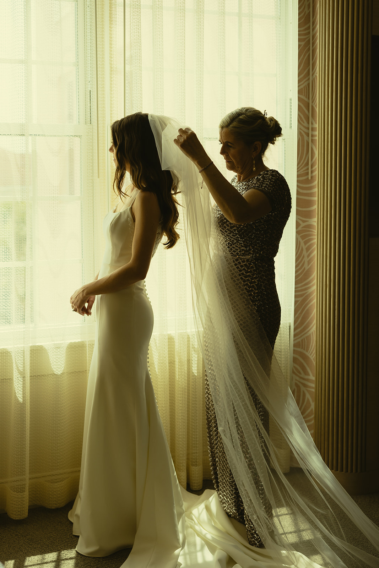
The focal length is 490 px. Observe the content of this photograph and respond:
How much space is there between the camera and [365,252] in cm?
244

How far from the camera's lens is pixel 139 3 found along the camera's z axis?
7.34 feet

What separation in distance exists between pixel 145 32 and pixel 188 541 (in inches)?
87.9

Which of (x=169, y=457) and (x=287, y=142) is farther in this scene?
(x=287, y=142)

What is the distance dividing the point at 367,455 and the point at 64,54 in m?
2.44

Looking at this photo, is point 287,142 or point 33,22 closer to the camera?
point 33,22

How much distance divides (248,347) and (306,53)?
67.7 inches

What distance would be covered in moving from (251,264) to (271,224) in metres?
0.17

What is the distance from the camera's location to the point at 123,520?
196 cm

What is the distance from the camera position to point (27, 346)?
2223mm

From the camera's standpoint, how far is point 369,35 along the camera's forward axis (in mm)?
2371

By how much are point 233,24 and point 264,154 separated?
2.37 ft

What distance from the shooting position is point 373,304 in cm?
254

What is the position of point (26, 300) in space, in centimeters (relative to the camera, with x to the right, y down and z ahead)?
(-73, 7, 221)

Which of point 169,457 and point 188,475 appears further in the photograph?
point 188,475

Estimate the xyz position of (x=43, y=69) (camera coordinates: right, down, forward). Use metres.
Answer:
(-0.65, -0.95, 2.19)

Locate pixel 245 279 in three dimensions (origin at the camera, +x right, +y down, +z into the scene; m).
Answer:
(0.22, -0.02, 1.89)

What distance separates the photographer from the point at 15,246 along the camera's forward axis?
2221 millimetres

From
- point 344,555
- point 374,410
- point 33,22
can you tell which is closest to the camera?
point 344,555

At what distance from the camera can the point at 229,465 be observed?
176 cm

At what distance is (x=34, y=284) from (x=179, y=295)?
2.25 feet

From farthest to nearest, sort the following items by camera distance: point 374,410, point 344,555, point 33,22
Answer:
point 374,410 → point 33,22 → point 344,555

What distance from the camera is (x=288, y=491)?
5.64 ft
